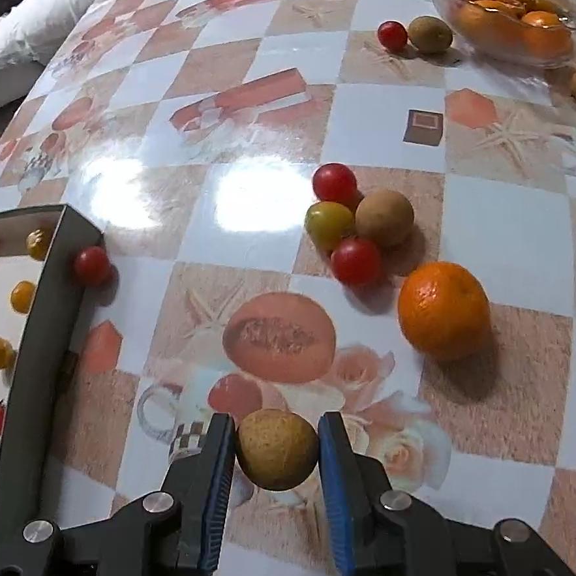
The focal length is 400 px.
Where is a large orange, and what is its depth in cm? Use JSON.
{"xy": [443, 309], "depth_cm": 13.1}
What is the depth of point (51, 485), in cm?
20.2
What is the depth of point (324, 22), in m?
0.234
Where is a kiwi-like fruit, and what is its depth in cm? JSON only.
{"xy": [430, 34], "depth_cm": 18.1}
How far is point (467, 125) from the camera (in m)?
0.178
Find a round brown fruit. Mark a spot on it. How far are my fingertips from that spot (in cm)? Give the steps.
Where the fingertips would meet: at (277, 435), depth ~ 12.9 cm
Round brown fruit: at (276, 449), depth ~ 10.6 cm
Forward = object depth - fingertip depth = 10.6 - 12.9 = -2.3 cm
Right of the fingertips ~ 0.0 cm
Down from the fingertips ~ -0.3 cm
Distance = sqrt(forward**2 + right**2 + down**2) = sqrt((-2.3)**2 + 0.0**2 + (-0.3)**2) = 2.3 cm
